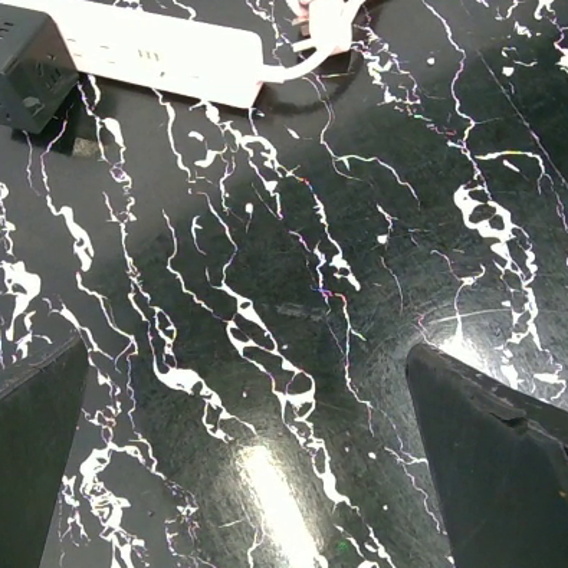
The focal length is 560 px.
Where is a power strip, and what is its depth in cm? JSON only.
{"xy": [203, 61], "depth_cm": 36.6}
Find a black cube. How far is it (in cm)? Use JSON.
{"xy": [9, 63], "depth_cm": 35.8}
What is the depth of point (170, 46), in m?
0.368
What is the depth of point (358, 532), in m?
0.327
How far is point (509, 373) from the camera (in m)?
0.326
